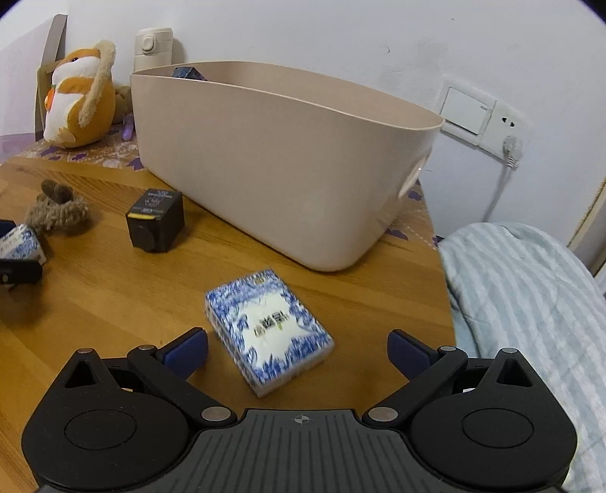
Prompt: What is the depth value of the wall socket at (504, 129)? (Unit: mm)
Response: 312mm

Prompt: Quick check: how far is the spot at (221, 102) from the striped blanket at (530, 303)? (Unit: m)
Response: 0.318m

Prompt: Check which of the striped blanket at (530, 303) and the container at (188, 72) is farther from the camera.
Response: the striped blanket

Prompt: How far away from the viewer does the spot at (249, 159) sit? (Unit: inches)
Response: 6.6in

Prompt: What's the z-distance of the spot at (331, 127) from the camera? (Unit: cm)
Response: 12.7cm

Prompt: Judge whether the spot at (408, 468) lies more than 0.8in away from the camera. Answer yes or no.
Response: yes

